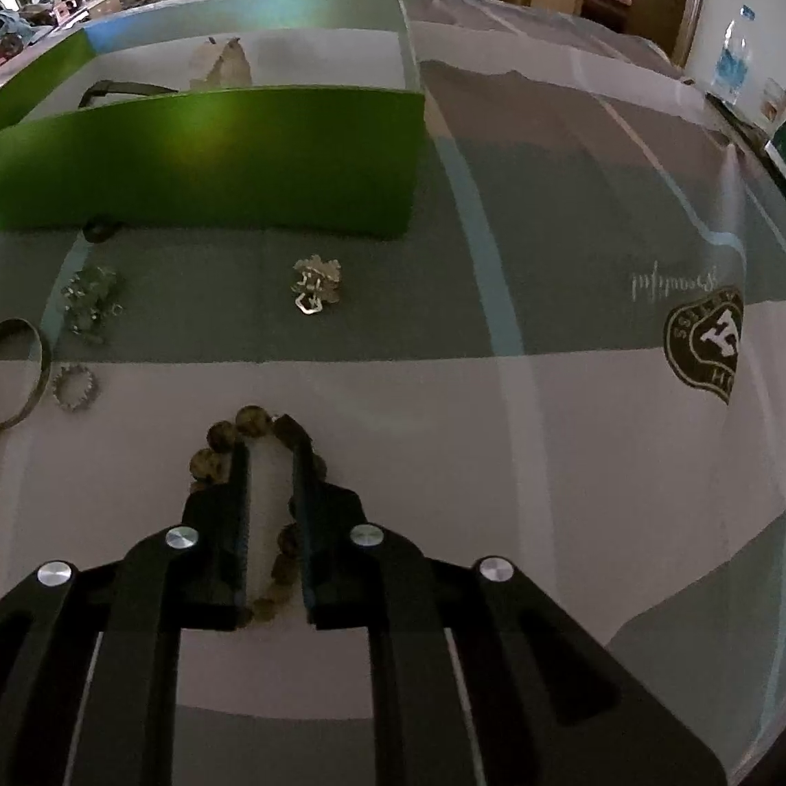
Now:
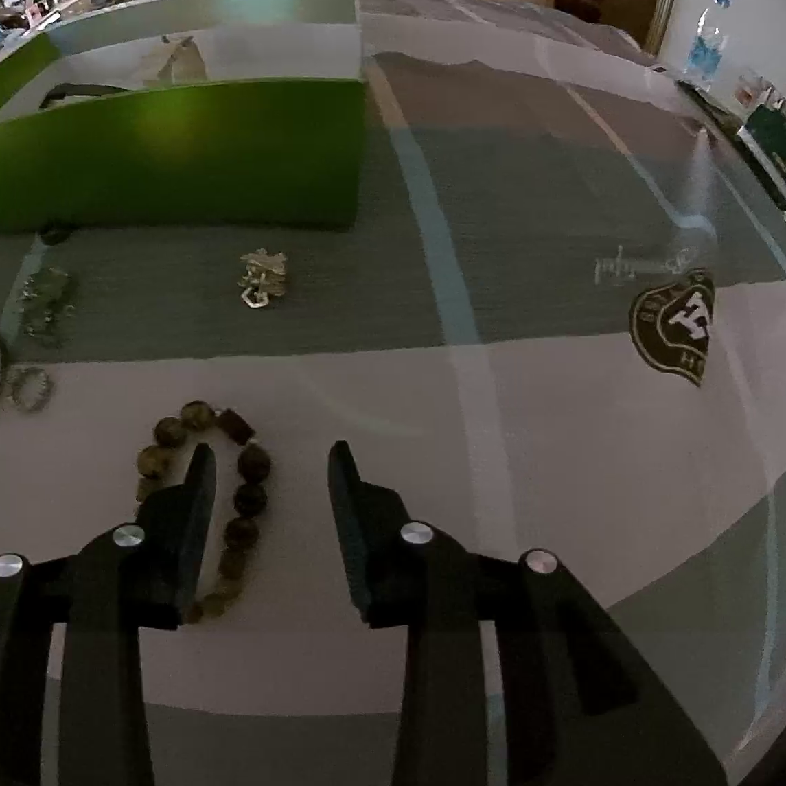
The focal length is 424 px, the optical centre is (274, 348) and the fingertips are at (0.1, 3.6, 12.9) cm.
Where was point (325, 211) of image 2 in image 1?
[377, 220]
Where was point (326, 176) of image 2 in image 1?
[379, 185]
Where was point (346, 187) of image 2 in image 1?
[399, 197]
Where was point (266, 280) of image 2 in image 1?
[320, 286]
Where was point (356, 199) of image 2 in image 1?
[409, 209]
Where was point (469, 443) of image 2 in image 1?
[512, 454]
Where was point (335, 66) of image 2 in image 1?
[383, 74]
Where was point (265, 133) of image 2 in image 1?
[321, 141]
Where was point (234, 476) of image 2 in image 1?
[289, 482]
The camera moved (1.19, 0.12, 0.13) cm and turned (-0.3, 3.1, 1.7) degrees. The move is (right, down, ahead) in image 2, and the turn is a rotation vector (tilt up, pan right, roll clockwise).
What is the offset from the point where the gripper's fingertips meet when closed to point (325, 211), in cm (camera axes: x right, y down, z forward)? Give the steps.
In image 1: (377, 220)
Lens distortion: too large to triangulate
Depth by eye: about 18.1 cm
Right of the camera: about 2.3 cm
Down from the camera: about -6.1 cm
Offset = (right, down, depth) - fingertips = (2.3, -6.1, 18.1) - (0.1, 3.6, 12.9) = (2.2, -9.7, 5.2) cm
Between the fingers? no
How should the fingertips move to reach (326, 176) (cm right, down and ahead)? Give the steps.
In image 1: (379, 185)
Lens distortion: too large to triangulate
Depth by eye: about 16.3 cm
Right of the camera: about 2.1 cm
Down from the camera: about -7.1 cm
Offset = (right, down, depth) - fingertips = (2.1, -7.1, 16.3) - (0.1, 3.6, 12.9) = (2.0, -10.7, 3.4) cm
Between the fingers? no
